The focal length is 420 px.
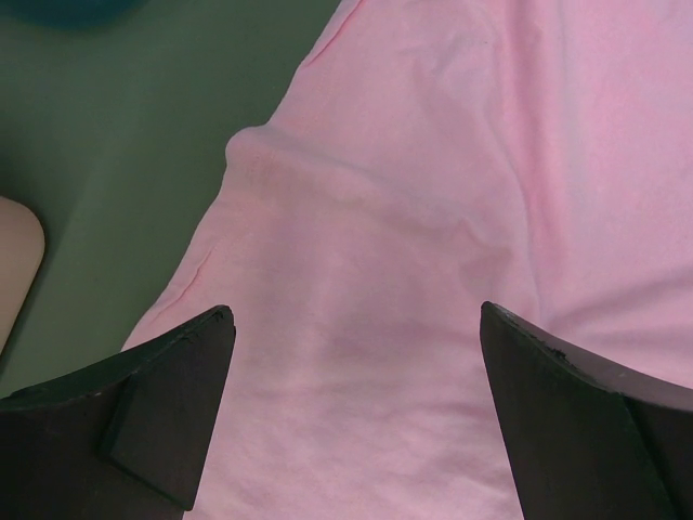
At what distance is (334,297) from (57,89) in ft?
0.639

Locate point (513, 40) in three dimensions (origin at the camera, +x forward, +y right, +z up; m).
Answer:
(0.207, 0.080, 0.109)

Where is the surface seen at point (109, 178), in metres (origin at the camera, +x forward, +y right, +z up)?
(0.227, -0.131, 0.045)

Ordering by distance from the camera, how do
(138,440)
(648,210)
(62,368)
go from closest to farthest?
1. (138,440)
2. (648,210)
3. (62,368)

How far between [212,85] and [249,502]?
215mm

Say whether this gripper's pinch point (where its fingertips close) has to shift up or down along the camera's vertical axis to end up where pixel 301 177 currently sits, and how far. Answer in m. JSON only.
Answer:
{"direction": "up", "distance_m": 0.061}

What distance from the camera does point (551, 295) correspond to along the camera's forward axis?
199mm

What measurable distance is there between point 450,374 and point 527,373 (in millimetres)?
99

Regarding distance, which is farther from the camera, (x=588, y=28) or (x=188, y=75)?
(x=188, y=75)

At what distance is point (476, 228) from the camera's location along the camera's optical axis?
20.4 cm

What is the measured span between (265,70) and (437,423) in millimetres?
200

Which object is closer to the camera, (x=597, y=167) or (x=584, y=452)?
(x=584, y=452)

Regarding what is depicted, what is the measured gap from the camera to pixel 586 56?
8.07 inches

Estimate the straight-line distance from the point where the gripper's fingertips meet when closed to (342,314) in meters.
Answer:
0.061

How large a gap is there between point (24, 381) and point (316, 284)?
0.164 meters

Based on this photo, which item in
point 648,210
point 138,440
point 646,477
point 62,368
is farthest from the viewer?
point 62,368

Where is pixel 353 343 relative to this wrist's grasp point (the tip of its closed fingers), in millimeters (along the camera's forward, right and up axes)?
(58, 0, -22)

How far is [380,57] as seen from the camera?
0.218 meters

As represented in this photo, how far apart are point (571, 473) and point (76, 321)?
23.4 cm

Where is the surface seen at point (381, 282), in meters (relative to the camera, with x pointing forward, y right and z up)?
(0.209, 0.015, -0.011)

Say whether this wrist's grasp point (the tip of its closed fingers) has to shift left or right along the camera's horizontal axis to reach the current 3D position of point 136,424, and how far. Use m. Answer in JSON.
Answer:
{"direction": "left", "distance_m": 0.045}

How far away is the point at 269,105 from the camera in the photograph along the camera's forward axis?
0.223 meters

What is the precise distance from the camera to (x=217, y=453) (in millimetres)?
208

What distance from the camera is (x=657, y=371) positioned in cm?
18.9

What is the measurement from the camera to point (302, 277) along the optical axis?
212mm

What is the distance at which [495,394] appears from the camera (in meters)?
0.132
